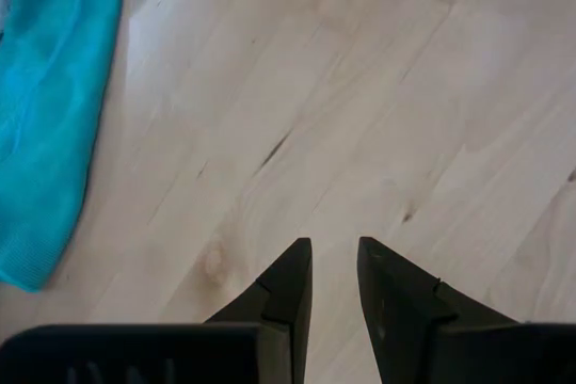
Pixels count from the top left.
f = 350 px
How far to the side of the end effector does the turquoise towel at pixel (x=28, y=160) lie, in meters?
0.217 meters to the left

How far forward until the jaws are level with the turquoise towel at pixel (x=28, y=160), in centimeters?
15.8 centimeters

